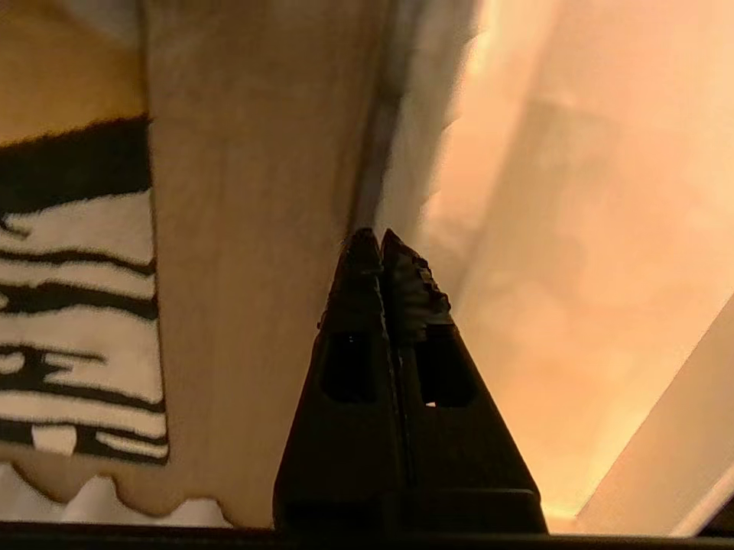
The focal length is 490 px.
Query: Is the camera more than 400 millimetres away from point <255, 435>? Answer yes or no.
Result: Yes.
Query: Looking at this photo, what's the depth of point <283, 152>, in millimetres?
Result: Close to 539 millimetres.
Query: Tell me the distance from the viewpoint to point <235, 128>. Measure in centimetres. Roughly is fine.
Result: Estimated at 52 centimetres.
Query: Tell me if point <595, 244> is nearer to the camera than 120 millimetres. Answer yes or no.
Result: No.
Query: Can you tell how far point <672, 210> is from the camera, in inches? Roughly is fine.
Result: It's 10 inches away.
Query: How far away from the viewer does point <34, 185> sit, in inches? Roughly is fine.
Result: Roughly 22 inches from the viewpoint.
